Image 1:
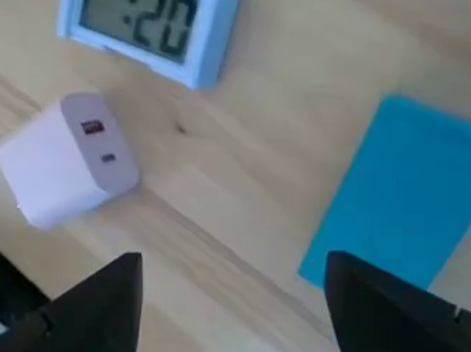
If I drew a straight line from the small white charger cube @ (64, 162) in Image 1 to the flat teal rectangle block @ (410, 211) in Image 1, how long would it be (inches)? 4.7
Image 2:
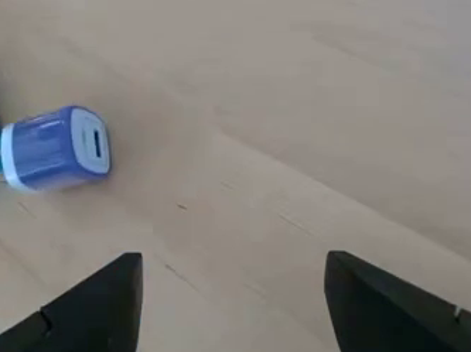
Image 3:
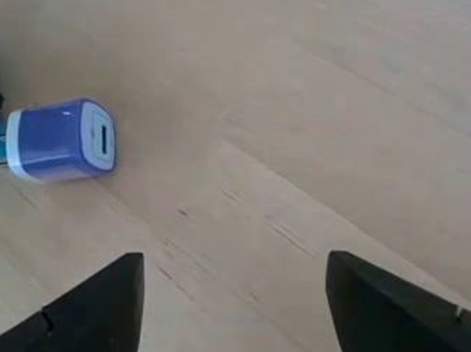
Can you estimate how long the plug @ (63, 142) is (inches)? 1.7
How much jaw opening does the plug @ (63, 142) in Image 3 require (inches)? 1.2
